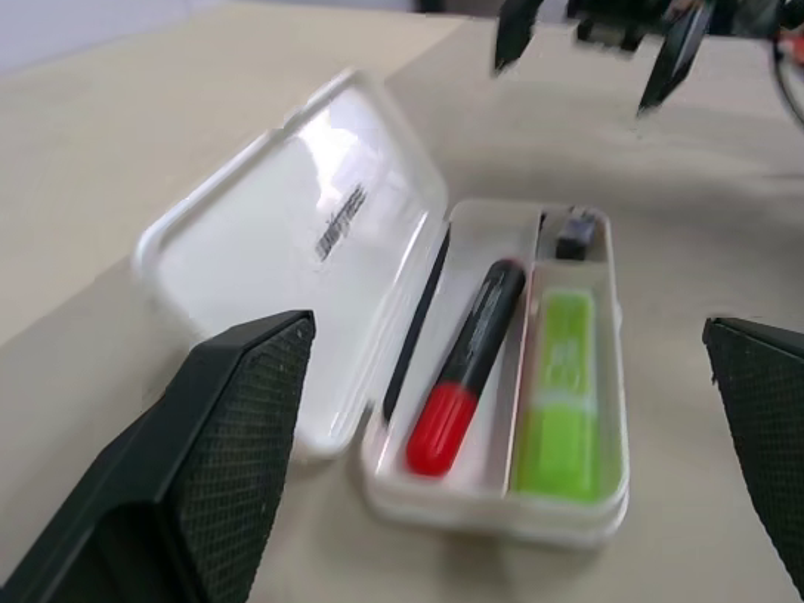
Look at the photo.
the red marker located at (441, 427) depth from viewpoint - 21.3 centimetres.
the green highlighter located at (556, 455) depth estimate - 20.2 centimetres.
the red marker located at (441, 427) distance from the green highlighter located at (556, 455) - 4.3 centimetres.
